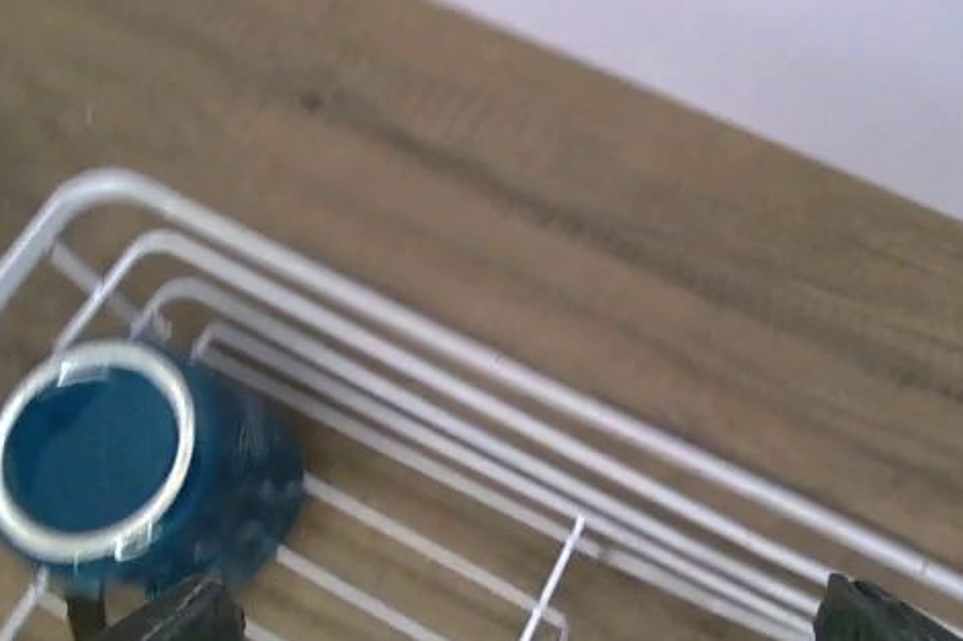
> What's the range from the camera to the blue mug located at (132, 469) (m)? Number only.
0.260
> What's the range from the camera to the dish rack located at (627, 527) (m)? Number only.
0.353
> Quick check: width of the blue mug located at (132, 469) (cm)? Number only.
11.2
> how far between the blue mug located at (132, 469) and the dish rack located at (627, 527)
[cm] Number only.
20.2
